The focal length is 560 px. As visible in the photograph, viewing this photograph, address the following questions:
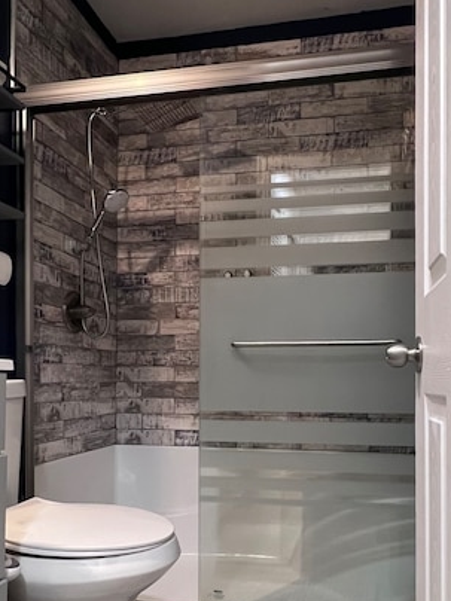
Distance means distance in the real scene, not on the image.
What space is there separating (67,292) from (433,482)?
1818mm

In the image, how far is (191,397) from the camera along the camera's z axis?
2.66 m

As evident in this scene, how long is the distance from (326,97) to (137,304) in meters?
1.29

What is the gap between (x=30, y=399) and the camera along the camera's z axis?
198 cm

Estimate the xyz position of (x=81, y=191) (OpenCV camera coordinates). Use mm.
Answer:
(-598, -439, 2525)

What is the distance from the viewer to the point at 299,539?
1884 mm

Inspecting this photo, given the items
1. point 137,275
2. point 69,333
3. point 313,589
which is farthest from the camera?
point 137,275

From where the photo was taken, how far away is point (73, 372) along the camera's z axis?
236 centimetres

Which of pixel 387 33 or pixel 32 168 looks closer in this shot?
pixel 32 168

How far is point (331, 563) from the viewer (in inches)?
72.0

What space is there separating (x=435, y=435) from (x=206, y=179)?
1548mm

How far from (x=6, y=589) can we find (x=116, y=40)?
8.00 feet

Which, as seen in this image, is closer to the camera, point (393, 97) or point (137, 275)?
point (393, 97)

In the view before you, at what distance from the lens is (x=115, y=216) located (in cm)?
282

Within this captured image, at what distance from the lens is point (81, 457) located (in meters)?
2.32

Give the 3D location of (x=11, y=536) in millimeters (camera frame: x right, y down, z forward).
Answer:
(-514, 577, 1342)

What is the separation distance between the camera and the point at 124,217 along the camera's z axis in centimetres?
285

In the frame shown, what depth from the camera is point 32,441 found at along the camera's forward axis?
6.35ft

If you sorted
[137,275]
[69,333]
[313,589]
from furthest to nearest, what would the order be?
[137,275], [69,333], [313,589]

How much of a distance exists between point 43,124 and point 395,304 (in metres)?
1.46

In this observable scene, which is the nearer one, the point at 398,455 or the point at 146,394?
the point at 398,455

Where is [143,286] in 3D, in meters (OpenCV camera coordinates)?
(-0.39, -0.05, 2.80)

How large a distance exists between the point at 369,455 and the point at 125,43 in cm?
219
